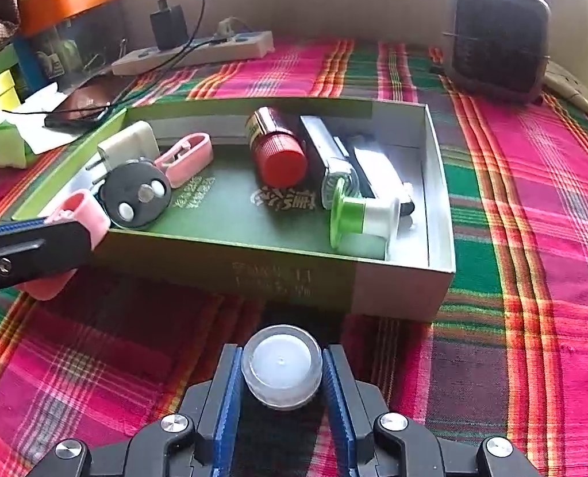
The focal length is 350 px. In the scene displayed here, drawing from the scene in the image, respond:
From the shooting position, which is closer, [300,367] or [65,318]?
[300,367]

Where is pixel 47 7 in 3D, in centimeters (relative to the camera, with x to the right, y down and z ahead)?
(-41.8, -42.0, 40.5)

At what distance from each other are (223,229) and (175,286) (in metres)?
0.043

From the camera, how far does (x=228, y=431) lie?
75mm

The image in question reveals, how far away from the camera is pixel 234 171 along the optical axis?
0.765ft

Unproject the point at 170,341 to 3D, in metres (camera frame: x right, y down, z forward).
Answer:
(-0.055, 0.046, 0.147)

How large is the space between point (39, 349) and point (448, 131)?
32.2 centimetres

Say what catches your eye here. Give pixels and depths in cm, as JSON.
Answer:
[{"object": "green box", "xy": [293, 277], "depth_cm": 14.1}, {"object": "white cap", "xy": [281, 373], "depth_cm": 11.1}]

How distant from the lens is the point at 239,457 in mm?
110

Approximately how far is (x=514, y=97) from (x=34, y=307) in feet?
1.515

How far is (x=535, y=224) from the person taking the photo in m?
0.183

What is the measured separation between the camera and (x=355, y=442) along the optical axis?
0.217ft

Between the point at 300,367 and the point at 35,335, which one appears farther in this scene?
the point at 35,335

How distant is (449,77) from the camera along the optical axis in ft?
1.135

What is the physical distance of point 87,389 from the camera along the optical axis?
130 millimetres

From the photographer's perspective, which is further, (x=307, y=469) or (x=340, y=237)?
(x=340, y=237)

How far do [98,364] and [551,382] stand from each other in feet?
0.681

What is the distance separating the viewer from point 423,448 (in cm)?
6.4
